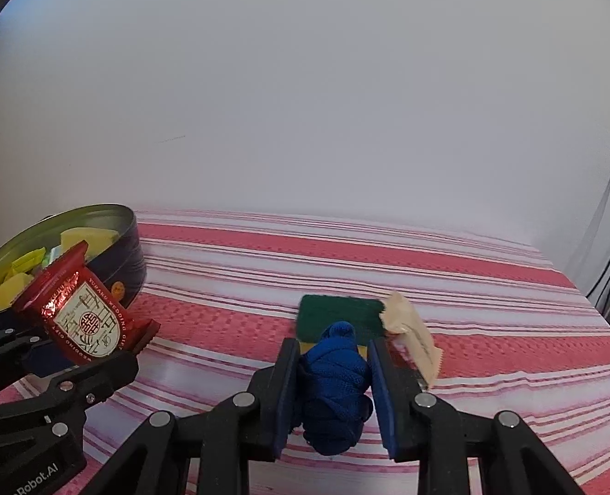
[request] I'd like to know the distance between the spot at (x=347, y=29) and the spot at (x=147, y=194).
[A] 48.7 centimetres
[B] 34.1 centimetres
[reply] A
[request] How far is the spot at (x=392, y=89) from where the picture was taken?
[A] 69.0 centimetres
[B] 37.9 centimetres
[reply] B
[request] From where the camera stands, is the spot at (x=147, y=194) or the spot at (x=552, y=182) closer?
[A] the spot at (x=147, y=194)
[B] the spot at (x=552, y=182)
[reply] B
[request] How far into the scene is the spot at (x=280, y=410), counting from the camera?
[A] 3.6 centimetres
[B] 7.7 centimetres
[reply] B
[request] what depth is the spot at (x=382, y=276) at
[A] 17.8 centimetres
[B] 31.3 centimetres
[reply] B
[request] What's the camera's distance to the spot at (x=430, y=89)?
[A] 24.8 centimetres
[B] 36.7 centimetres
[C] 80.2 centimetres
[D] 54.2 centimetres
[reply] B
